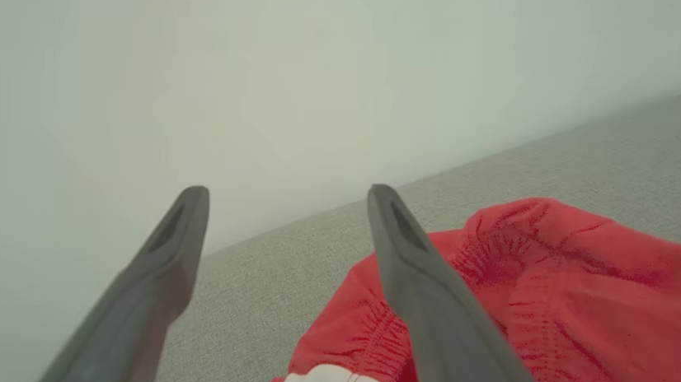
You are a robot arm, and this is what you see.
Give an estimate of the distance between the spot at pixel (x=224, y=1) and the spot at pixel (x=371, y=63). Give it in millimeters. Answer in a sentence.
Measured in 3D, the distance from the spot at pixel (x=224, y=1) to the spot at pixel (x=371, y=63) is 165 mm.
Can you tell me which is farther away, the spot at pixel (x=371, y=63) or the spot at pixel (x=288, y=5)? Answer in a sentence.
Comparing the spot at pixel (x=371, y=63) with the spot at pixel (x=288, y=5), the object at greater depth is the spot at pixel (x=371, y=63).
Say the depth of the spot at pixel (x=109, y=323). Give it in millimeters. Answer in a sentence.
The photo places the spot at pixel (x=109, y=323) at a depth of 65 mm.
